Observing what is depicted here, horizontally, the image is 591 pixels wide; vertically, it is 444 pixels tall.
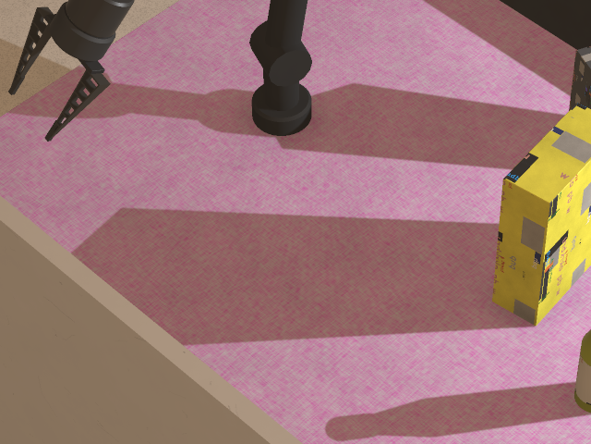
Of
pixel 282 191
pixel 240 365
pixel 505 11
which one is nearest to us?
pixel 240 365

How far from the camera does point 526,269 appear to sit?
2622mm

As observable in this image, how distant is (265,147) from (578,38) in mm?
636

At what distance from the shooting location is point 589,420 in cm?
258.5

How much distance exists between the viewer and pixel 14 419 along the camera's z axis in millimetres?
2313

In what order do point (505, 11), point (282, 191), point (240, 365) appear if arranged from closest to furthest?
point (240, 365)
point (282, 191)
point (505, 11)

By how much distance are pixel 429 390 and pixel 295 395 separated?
16.4cm

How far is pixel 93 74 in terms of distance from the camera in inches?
104.34

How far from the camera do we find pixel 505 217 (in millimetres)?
2585

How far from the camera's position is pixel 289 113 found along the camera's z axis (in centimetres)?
289.0

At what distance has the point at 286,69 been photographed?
2823 mm

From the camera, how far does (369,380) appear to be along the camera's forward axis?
8.626ft

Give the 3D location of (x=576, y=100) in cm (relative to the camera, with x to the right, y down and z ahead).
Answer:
(36.9, -15.9, 280.4)

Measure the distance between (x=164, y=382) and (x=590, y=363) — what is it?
74.2 centimetres

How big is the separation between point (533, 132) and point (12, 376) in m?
0.954

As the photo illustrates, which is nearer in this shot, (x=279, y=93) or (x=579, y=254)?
(x=579, y=254)

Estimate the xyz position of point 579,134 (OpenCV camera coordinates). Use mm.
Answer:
(344, -106, 2588)

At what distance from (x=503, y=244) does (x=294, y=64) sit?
40.2 centimetres

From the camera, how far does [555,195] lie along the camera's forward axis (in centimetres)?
252.1

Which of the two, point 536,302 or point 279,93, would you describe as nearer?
point 536,302

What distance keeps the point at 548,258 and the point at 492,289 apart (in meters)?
0.144

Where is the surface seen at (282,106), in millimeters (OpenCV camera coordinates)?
(-18, -155, 2888)

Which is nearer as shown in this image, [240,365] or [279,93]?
[240,365]
